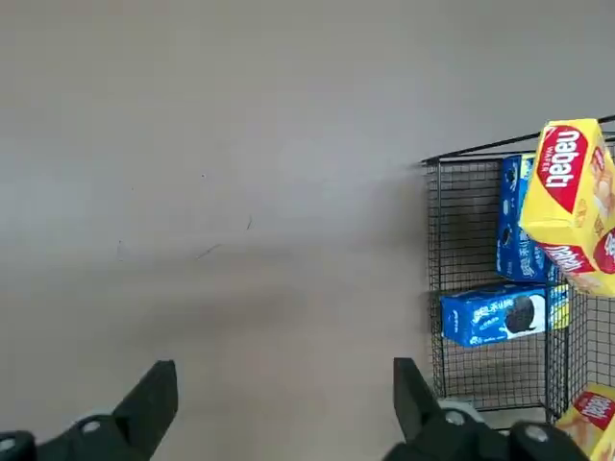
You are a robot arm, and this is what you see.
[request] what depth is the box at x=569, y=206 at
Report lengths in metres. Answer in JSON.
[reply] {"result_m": 0.268}
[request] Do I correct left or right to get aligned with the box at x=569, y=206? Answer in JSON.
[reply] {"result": "right"}
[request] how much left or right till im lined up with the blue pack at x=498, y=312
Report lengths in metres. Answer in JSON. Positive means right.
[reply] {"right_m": 0.250}
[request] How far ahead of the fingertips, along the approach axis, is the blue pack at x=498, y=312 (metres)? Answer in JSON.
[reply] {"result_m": 0.311}
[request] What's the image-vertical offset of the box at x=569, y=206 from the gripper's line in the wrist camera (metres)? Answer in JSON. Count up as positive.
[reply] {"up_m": 0.060}
